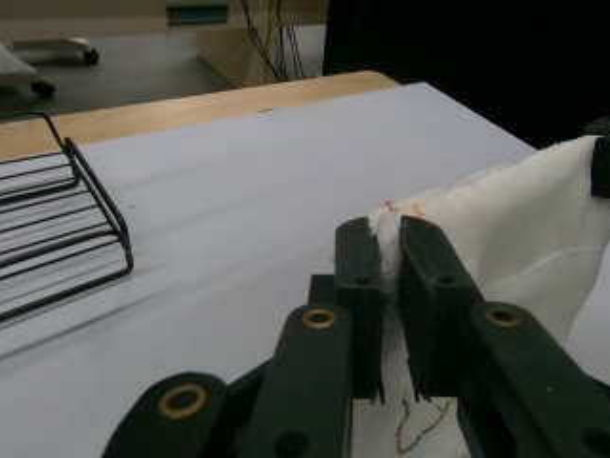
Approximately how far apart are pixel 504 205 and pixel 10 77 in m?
1.817

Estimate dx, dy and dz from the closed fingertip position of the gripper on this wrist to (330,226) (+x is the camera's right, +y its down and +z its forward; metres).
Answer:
(0.002, -0.010, 0.235)

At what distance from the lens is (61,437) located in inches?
8.18

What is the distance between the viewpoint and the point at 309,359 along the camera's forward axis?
0.062 meters

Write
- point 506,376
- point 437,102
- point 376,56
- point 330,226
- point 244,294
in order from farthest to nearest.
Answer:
point 376,56 > point 437,102 > point 330,226 > point 244,294 > point 506,376

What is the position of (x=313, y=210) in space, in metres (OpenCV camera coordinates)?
(0.008, -0.016, 0.358)

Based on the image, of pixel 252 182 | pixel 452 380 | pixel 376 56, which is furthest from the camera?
pixel 376 56

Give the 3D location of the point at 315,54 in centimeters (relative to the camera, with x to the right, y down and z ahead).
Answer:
(5.0, -77.7, 184.3)

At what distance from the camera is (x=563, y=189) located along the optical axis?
13.7cm

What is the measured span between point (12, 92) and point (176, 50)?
756 mm

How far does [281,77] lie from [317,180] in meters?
1.485

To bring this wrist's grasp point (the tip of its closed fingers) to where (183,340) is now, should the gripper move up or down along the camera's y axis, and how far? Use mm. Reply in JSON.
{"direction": "down", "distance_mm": 59}

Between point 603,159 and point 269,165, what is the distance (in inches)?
11.81

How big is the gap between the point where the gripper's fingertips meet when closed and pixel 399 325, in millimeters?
24

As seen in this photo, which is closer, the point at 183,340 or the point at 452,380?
the point at 452,380

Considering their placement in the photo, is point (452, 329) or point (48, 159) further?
point (48, 159)

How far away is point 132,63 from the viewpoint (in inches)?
75.21

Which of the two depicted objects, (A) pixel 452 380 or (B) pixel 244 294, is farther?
(B) pixel 244 294

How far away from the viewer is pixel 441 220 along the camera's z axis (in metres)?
0.113

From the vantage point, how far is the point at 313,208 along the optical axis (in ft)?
1.185

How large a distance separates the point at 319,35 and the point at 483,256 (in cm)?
186.1

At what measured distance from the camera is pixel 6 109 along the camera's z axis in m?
1.511

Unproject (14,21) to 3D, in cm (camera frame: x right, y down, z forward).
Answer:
(-76.6, -54.9, 116.5)

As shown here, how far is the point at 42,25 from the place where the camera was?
1.203 m

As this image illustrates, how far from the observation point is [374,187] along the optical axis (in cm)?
39.6

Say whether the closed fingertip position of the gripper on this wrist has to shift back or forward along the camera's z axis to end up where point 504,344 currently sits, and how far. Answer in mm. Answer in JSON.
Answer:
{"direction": "back", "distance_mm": 52}
